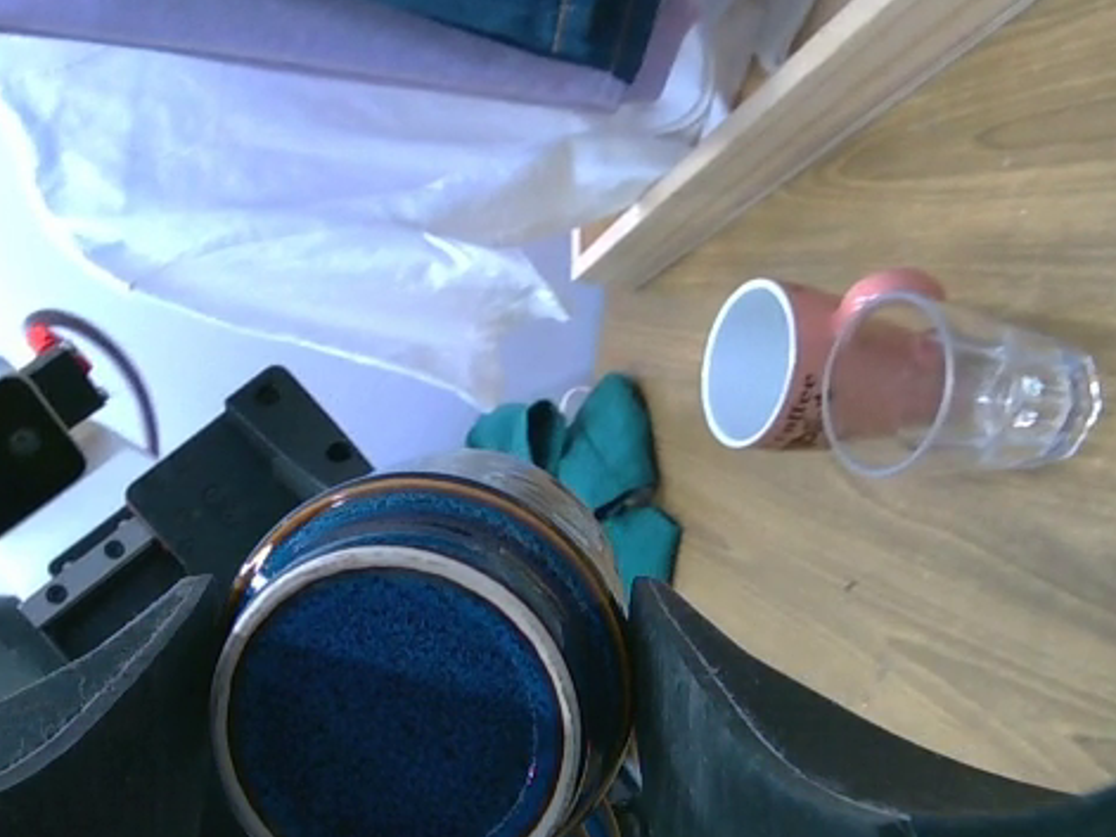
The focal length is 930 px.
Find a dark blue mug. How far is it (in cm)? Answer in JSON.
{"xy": [422, 707], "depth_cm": 11.6}
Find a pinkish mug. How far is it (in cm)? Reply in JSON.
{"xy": [775, 328], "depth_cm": 36.9}
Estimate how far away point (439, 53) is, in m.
0.416
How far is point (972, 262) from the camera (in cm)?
37.9
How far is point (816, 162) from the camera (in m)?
0.494
